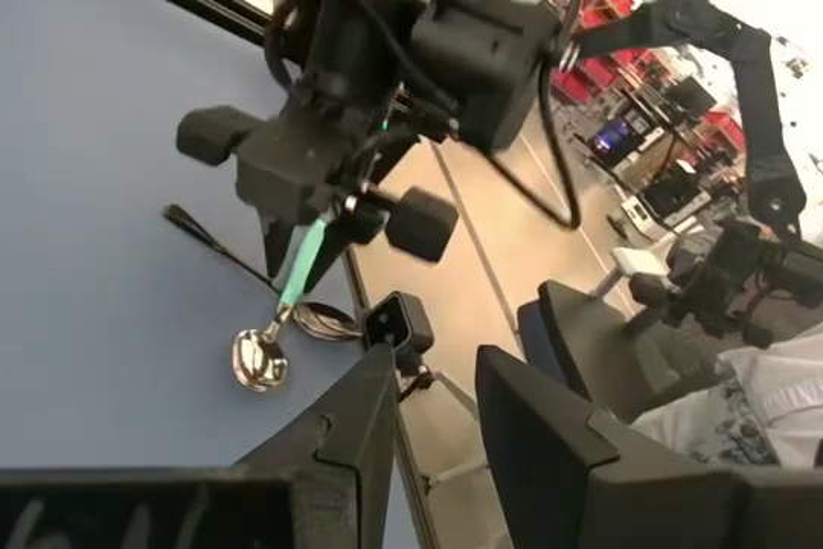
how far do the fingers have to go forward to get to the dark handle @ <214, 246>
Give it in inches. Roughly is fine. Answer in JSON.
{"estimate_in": 10}

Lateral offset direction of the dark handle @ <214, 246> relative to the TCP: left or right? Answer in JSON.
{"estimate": "left"}

